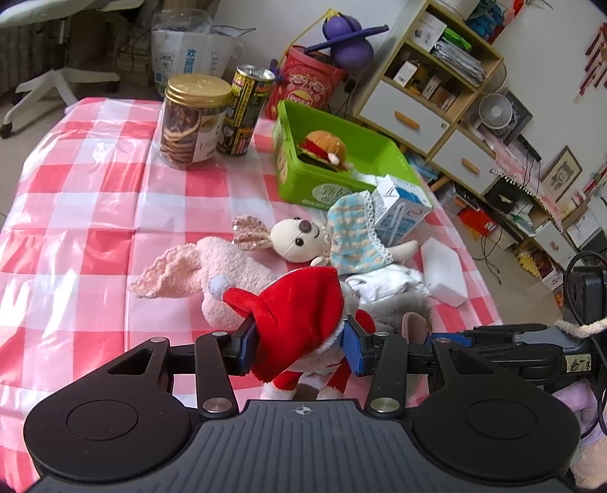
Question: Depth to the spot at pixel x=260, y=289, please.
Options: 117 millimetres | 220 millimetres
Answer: 220 millimetres

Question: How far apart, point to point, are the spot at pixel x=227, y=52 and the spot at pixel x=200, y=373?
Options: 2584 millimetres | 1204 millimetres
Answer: 1204 millimetres

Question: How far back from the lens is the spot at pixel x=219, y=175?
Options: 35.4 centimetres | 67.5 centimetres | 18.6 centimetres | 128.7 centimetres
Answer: 35.4 centimetres

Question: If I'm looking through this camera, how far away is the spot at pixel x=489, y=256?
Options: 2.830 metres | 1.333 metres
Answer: 1.333 metres

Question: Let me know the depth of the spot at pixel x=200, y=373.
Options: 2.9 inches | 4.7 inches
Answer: 2.9 inches

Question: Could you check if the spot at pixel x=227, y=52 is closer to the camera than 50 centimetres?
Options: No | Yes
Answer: No

